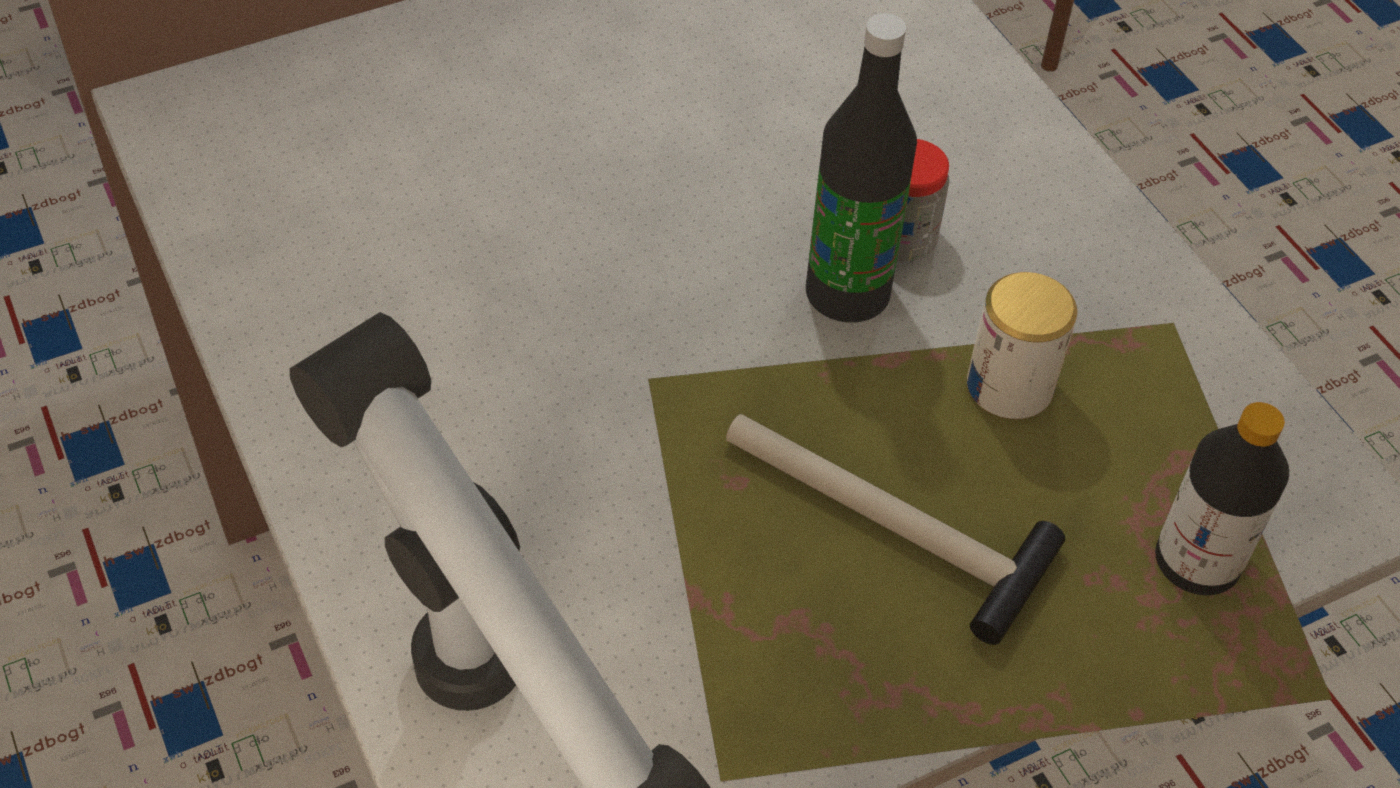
real distance the can @ (1021, 344) to the bottle @ (1224, 503) = 0.21 metres
viewer distance to pixel (1397, 775) = 2.17 metres
the can @ (1021, 344) camera depth = 1.41 metres
